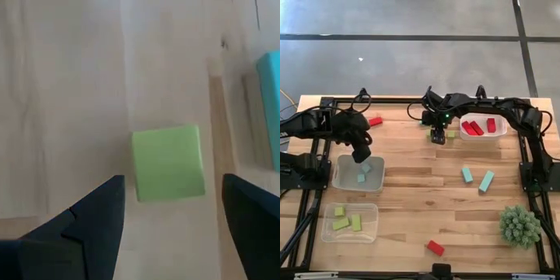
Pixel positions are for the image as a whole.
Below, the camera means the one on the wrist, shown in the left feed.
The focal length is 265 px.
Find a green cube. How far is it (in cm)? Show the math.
Pixel: (168, 163)
Endpoints: (164, 128), (171, 199)
Span in the image = √((171 - 164)² + (199 - 128)²) = 71 px
Physical span ≈ 3.1 cm
Distance from the camera = focal length · physical span / span in the image = 265 · 3.1 / 71 = 11.6 cm
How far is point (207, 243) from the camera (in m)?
0.150
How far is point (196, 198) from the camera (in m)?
0.148
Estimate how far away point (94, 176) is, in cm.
14.9
